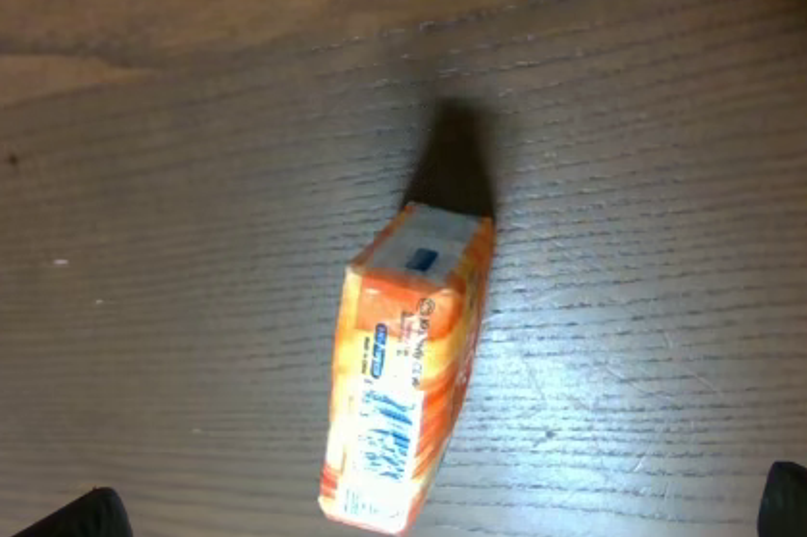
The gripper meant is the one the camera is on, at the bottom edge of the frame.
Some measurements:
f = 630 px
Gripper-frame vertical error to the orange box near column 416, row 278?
up by 0.02 meters
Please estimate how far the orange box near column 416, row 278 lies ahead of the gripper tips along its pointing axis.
0.05 meters
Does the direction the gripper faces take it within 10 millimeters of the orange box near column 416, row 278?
no
